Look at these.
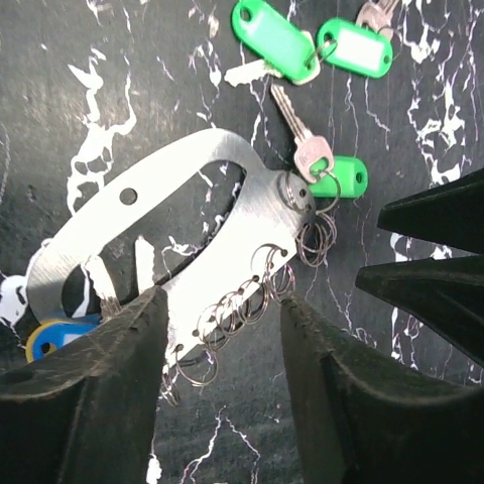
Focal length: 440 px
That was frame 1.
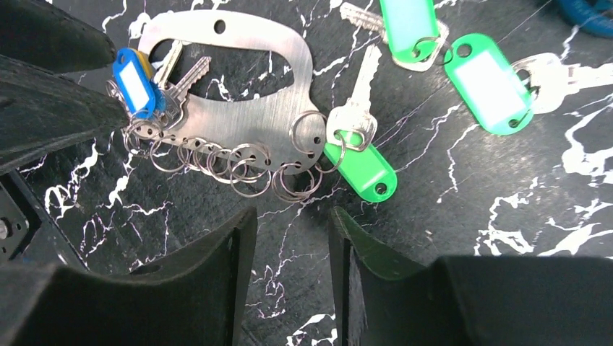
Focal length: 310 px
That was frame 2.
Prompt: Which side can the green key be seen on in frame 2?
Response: Right.

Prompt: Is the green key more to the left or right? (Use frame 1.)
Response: Right.

